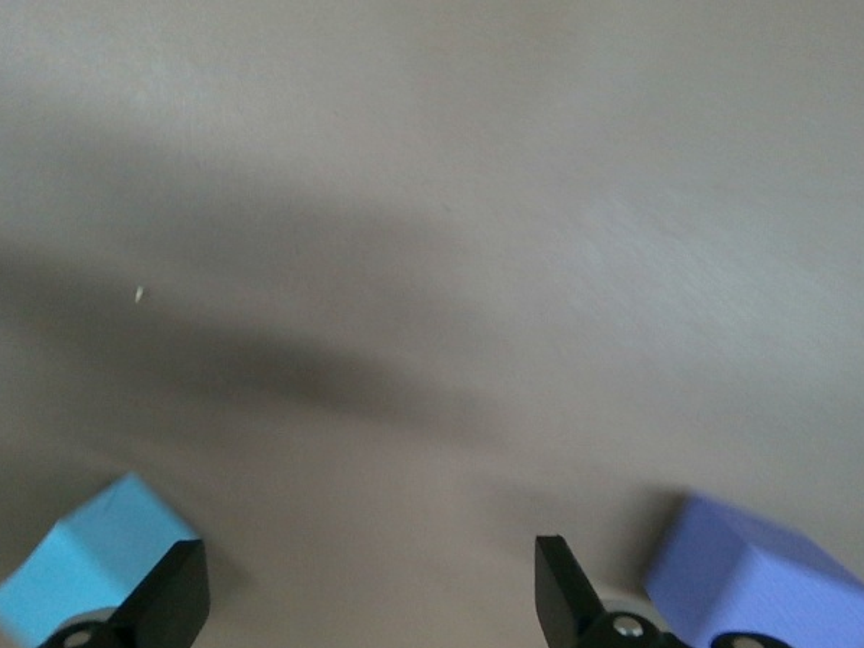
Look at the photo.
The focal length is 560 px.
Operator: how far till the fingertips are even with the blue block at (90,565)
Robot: 3.1 inches.
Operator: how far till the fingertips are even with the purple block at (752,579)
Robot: 2.2 inches.
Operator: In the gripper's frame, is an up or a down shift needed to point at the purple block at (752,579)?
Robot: Down.
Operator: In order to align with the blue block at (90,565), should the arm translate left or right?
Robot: Left.
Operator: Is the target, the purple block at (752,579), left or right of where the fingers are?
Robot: Right.
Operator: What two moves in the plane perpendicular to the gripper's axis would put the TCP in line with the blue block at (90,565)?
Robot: 5.2 inches to the left; 1.8 inches down.
